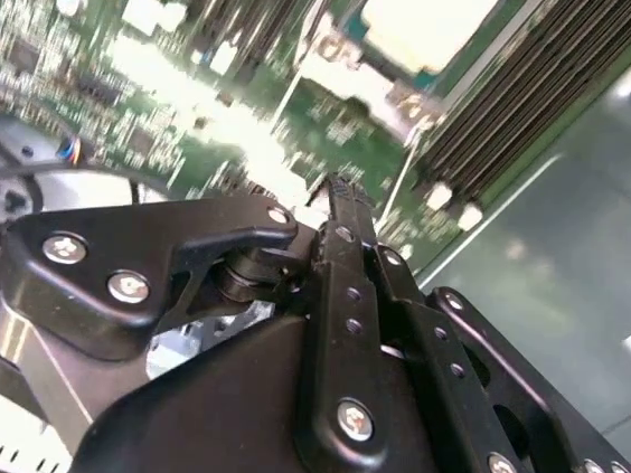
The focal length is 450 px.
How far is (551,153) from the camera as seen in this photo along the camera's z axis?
21.2 centimetres

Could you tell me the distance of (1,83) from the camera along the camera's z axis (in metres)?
0.194

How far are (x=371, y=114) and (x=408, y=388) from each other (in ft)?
0.481

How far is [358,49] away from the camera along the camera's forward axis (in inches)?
7.25

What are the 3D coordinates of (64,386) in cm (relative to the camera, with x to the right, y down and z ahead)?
(-3.6, 2.1, 6.2)

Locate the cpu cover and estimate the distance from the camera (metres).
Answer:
[347, 75], 0.188 metres

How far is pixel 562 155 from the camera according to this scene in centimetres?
20.7

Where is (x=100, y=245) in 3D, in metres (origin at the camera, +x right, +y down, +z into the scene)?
(-0.036, 0.001, 0.074)

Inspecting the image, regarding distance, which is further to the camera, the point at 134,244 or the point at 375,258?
the point at 375,258

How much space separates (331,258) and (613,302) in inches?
4.23

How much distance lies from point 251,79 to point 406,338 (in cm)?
12.9

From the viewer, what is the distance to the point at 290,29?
0.603 feet

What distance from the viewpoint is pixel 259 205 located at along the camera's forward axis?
0.116 m

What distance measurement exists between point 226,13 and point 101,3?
0.052m

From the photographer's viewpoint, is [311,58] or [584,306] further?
[311,58]

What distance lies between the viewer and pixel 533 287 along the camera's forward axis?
18.5cm

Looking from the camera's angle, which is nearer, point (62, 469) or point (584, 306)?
point (584, 306)

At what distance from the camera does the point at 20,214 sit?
0.244 metres
